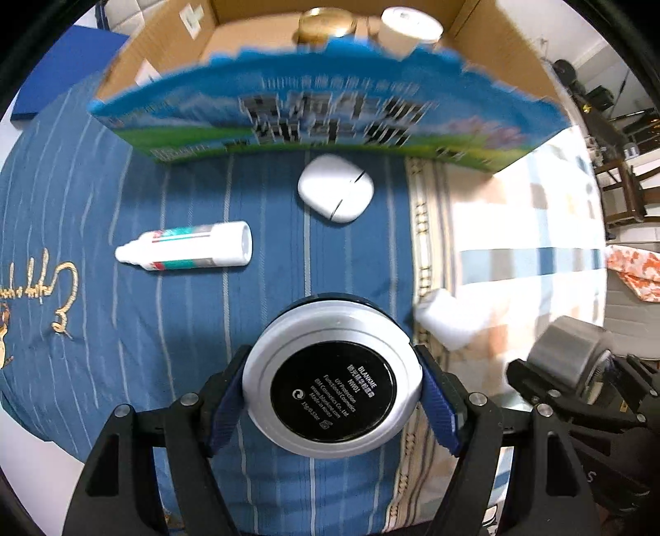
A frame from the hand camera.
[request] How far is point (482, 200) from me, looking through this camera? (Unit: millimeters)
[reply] 199 millimeters
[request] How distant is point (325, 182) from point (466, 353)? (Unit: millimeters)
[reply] 189 millimeters
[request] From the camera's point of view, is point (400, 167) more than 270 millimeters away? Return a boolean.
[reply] false
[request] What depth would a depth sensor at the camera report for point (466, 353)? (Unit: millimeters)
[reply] 200 millimeters
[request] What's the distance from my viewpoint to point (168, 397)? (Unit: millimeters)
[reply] 188 millimeters
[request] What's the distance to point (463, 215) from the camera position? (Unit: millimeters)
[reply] 198 millimeters
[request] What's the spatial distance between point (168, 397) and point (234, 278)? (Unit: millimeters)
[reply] 139 millimeters
